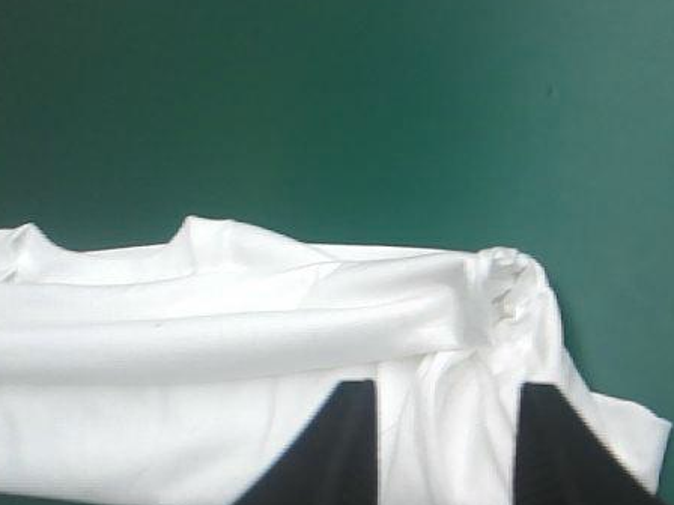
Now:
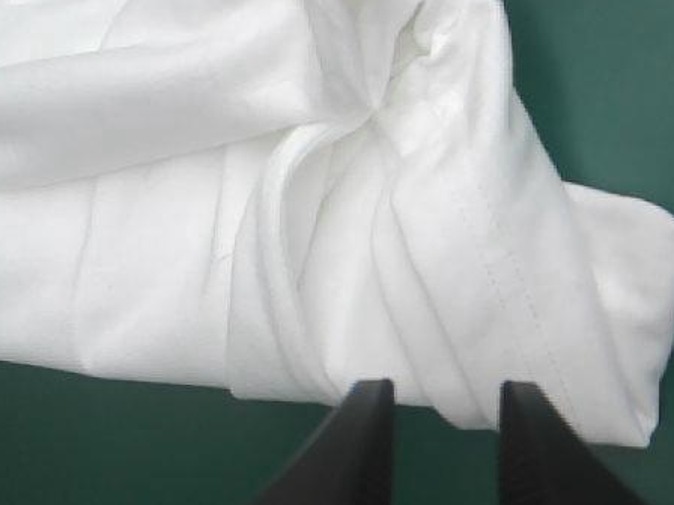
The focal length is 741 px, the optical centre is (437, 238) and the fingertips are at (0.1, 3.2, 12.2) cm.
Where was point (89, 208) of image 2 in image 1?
[272, 399]
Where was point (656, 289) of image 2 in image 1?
[646, 454]
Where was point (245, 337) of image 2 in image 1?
[402, 481]
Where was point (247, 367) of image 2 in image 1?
[400, 502]
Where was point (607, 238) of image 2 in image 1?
[616, 424]
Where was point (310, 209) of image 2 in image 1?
[440, 402]
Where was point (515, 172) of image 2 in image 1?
[567, 384]
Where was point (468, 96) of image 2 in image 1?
[536, 341]
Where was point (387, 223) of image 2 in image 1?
[492, 410]
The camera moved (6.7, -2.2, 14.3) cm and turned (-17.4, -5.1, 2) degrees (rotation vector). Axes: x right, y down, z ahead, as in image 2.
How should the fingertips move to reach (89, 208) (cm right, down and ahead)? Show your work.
In image 1: (272, 399)
Lens distortion: small
Without the rotation = (272, 399) rotated by (17.4, 5.1, -2) degrees = (345, 175)
Disparity in x = 345 - 89 = 256 px
Pixels from centre = 345 - 437 = -92 px
Depth = (focal length * move right - pixels from centre * move ahead) / disparity = (741 * 6.7 - (-92) * 14.3) / 256 = (4964.7 - (-1315.6)) / 256 = 6280.3 / 256 = 24.5 cm
Right of the camera = (x - centre x) * depth / focal length = (89 - 437) * 24.5 / 741 = -11.5 cm
Down from the camera = (y - centre y) * depth / focal length = (208 - 238) * 24.5 / 741 = -1.0 cm
From the fingertips = (right, down, depth) - fingertips = (-11.5, -1.0, 24.5) - (0.1, 3.2, 12.2) = (-11.6, -4.2, 12.3) cm
Between the fingers? no
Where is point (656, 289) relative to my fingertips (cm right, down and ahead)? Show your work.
In image 1: (646, 454)
Lens distortion: small
Without the rotation = (646, 454) rotated by (17.4, 5.1, -2) degrees = (713, 217)
Disparity in y = 217 - 289 = -72 px
Pixels from centre = 217 - 238 = -21 px
Depth = (focal length * move down - pixels from centre * move ahead) / disparity = (741 * (-2.2) - (-21) * 14.3) / (-72) = (-1630.2 - (-300.3)) / (-72) = -1329.9 / (-72) = 18.5 cm
Right of the camera = (x - centre x) * depth / focal length = (656 - 437) * 18.5 / 741 = 5.5 cm
Down from the camera = (y - centre y) * depth / focal length = (289 - 238) * 18.5 / 741 = 1.3 cm
From the fingertips = (right, down, depth) - fingertips = (5.5, 1.3, 18.5) - (0.1, 3.2, 12.2) = (5.4, -1.9, 6.3) cm
Between the fingers? no
